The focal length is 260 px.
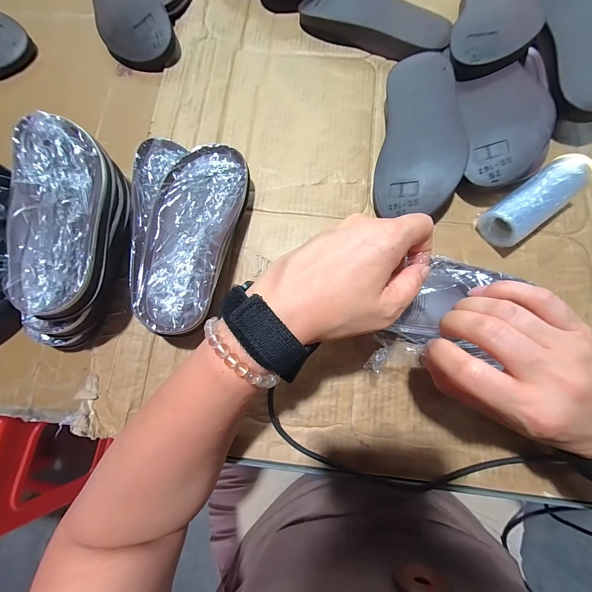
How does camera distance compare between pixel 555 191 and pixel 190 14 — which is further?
pixel 190 14

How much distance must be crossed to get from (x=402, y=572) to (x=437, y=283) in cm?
22.7

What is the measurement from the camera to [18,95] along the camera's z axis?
0.317 m

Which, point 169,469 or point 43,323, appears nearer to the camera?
point 169,469

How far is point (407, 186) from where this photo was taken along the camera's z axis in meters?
0.270

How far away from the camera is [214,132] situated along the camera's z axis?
0.321m

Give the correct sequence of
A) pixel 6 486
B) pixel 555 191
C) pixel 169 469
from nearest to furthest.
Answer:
pixel 169 469 → pixel 555 191 → pixel 6 486

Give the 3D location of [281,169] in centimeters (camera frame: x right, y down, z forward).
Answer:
(-1.7, -15.0, 30.8)

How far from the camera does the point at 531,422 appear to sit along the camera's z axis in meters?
0.140

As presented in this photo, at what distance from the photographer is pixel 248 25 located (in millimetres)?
355

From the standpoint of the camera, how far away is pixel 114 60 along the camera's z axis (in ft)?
1.085

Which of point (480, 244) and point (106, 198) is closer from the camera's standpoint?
point (106, 198)

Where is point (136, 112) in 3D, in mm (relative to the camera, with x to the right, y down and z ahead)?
(-191, -219, 311)

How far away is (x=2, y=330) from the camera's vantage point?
0.255 metres

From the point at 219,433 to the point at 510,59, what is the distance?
44.7 centimetres

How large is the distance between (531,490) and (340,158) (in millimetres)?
376

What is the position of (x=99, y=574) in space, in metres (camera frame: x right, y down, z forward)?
(-0.123, 0.175, 0.164)

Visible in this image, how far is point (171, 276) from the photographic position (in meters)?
0.235

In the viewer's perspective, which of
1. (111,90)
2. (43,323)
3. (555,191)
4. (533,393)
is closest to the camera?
(533,393)

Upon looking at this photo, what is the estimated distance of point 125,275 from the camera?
10.13 inches

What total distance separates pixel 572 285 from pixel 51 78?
2.116ft

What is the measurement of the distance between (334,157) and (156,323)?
0.866 ft

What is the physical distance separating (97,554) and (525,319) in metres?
0.305
